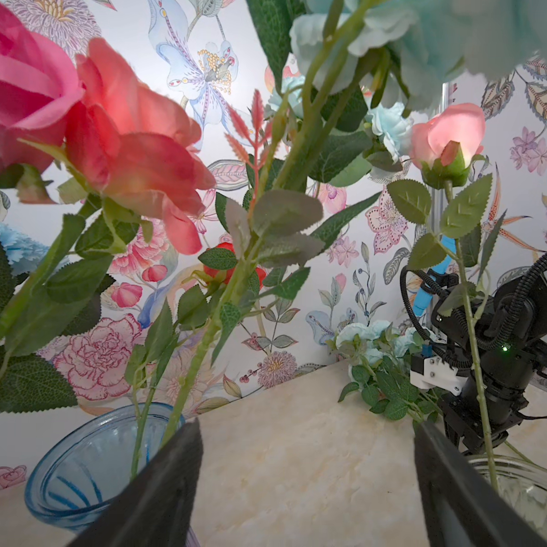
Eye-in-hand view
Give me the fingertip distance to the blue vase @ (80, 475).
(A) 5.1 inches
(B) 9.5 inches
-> B
